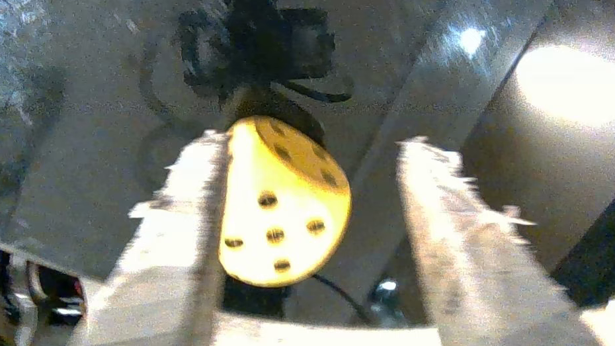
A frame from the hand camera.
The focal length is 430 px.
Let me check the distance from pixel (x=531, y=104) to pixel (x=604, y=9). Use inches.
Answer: About 1.9 in.
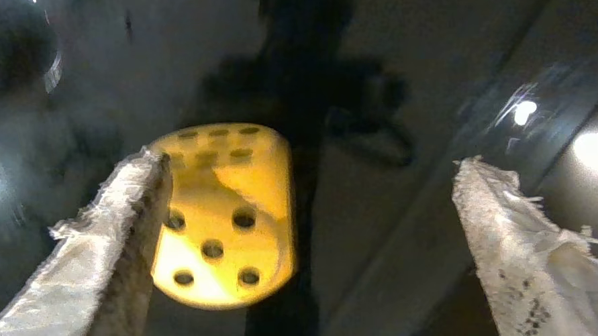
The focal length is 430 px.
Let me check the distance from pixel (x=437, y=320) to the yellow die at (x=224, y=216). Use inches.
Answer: About 5.3 in.
